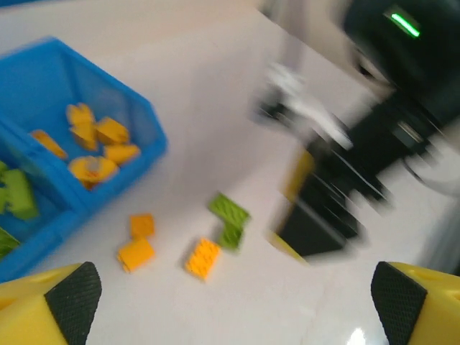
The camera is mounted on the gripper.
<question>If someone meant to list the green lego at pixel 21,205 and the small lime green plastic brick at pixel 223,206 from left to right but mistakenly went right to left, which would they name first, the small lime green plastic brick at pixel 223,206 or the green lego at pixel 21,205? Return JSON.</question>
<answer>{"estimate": "the small lime green plastic brick"}</answer>
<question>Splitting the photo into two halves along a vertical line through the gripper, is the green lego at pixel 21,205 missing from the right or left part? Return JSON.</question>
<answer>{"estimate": "right"}</answer>
